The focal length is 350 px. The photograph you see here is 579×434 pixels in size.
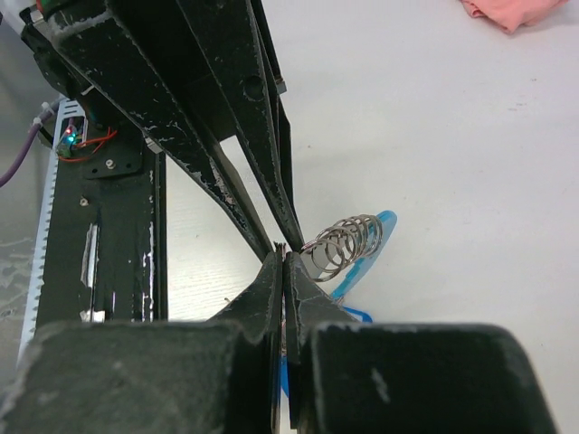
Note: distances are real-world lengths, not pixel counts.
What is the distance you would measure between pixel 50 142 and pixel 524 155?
23.05 inches

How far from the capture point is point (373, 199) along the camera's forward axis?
39.5cm

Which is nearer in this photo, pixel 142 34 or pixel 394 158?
pixel 142 34

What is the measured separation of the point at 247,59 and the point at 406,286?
0.963 ft

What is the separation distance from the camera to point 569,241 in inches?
14.46

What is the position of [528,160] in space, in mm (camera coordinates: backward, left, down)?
(-412, -282, -68)

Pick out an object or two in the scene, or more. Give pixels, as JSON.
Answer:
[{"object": "light-blue tag", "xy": [388, 220]}, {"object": "small rings", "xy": [348, 242]}]

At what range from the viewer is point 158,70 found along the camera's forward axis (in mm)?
118

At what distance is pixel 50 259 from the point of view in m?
0.37

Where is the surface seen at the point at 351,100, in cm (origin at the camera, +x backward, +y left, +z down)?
(-45.8, -8.1, -15.3)

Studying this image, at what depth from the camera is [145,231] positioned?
38.4 cm

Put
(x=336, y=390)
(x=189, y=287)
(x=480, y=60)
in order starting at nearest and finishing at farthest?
(x=336, y=390) → (x=189, y=287) → (x=480, y=60)

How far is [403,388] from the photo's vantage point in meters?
0.03

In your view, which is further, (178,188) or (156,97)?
(178,188)

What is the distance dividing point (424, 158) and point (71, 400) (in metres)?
0.43

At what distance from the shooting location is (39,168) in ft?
1.40

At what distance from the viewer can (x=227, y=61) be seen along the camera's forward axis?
11.8cm

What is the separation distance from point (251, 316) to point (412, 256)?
0.32 meters
